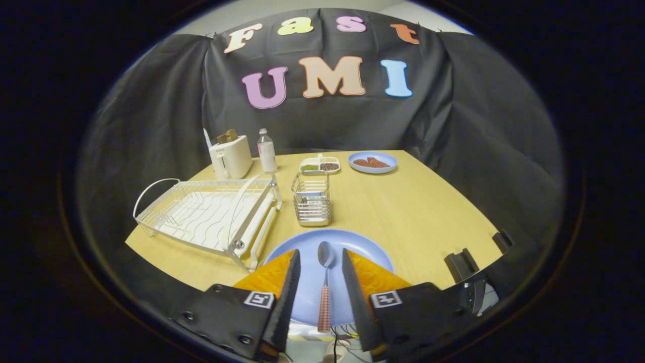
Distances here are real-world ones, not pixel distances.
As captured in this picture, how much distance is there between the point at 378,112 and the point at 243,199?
2.638 feet

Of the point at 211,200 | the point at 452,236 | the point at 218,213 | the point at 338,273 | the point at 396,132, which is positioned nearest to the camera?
the point at 338,273

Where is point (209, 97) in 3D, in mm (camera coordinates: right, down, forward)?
(-767, -689, 715)

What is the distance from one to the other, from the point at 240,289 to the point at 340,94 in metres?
0.931

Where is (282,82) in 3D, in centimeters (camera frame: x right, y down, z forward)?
(-23.3, -65.9, 70.6)

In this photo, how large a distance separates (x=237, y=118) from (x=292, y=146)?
1.357ft

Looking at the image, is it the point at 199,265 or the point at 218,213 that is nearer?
the point at 199,265

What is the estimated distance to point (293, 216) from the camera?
40.6 centimetres

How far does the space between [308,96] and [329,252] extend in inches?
33.37

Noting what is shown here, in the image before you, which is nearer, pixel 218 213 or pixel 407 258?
pixel 407 258

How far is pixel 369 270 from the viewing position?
102 mm

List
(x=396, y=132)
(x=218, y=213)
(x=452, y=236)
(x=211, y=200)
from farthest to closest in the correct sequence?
(x=396, y=132), (x=211, y=200), (x=218, y=213), (x=452, y=236)

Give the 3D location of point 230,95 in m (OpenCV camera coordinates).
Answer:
(-0.584, -0.654, 0.728)

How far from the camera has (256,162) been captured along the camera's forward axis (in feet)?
2.414

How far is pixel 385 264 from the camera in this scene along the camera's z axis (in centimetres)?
23.7

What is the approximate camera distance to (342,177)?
0.560m

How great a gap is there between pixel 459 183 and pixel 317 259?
98.2 cm

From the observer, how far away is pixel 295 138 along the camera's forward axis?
2.920 ft

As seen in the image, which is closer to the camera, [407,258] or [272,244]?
[407,258]

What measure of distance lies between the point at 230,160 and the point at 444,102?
118.7 cm

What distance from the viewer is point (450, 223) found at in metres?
0.331

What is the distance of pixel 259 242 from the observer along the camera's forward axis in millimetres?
304

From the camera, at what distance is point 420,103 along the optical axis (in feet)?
2.258
